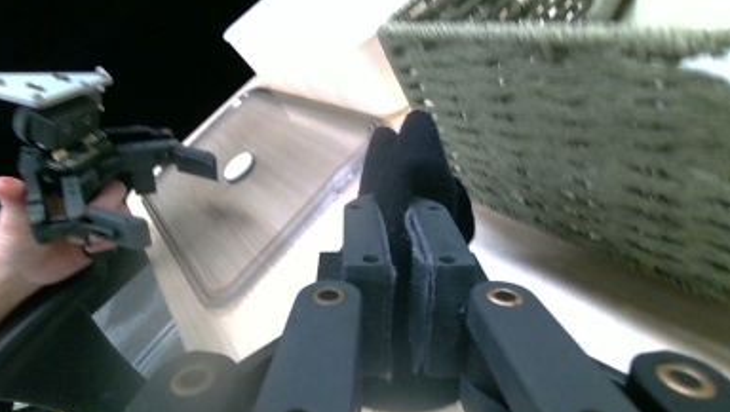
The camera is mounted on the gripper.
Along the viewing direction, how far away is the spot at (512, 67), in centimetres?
Roughly 14.8cm
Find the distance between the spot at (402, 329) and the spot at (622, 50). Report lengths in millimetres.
Roughly 96mm
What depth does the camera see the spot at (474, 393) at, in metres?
Roughly 0.074m
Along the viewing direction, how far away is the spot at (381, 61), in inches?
Roughly 12.3in
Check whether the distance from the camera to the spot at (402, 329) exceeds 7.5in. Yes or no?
No
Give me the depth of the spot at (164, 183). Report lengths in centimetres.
Roughly 49.6cm
